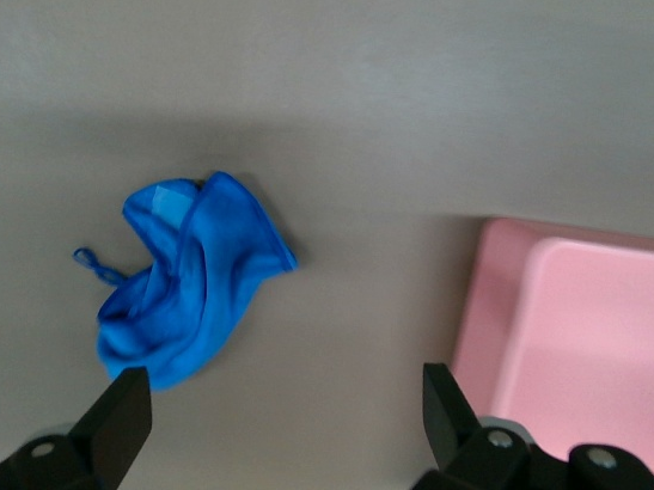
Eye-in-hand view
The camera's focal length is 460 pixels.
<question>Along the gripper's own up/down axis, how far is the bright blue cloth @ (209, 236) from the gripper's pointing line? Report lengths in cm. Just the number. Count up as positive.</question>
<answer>2.0</answer>
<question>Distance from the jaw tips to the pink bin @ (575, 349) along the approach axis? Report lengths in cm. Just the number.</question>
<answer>19.4</answer>
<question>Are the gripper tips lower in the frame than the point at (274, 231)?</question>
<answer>yes</answer>
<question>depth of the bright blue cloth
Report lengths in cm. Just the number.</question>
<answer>32.2</answer>
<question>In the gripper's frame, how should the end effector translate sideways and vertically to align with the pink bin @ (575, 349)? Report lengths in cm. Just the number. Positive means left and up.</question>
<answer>(-22.0, -7.9)</answer>
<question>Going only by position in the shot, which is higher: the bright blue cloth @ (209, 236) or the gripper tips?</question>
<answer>the bright blue cloth @ (209, 236)</answer>
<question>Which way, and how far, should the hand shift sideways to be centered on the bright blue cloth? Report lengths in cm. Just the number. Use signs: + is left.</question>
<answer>6.3</answer>
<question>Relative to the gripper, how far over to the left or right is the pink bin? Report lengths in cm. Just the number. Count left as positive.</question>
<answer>-22.0</answer>
